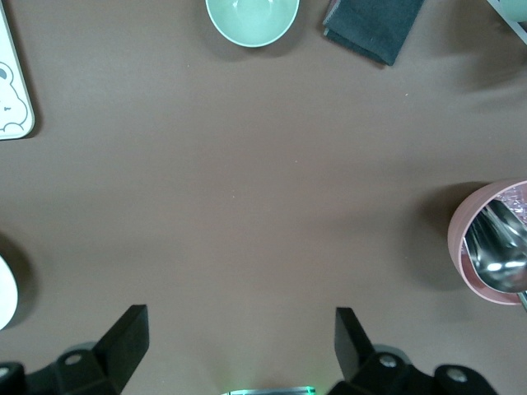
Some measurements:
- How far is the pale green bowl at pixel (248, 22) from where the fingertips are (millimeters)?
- About 423 millimeters.
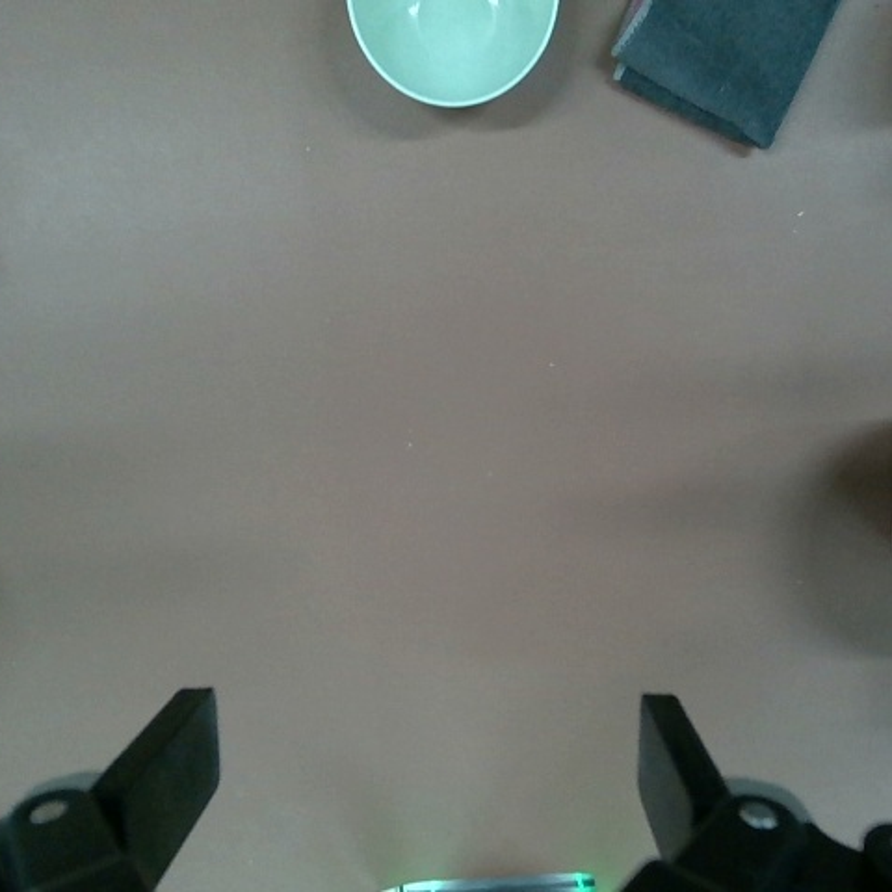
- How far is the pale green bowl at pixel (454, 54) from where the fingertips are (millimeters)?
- About 421 millimeters.
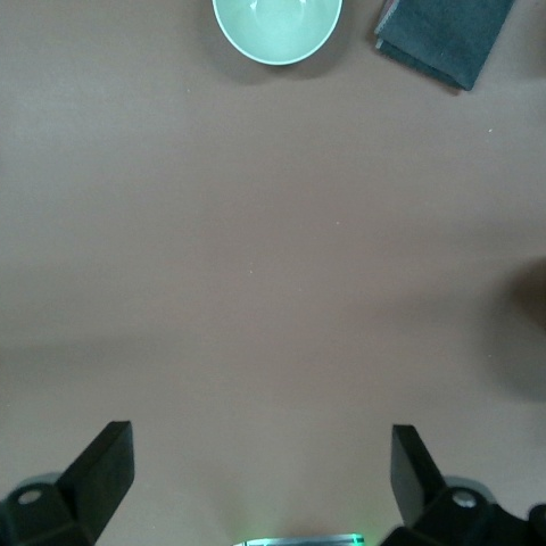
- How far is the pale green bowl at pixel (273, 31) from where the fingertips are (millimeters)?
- About 422 millimeters.
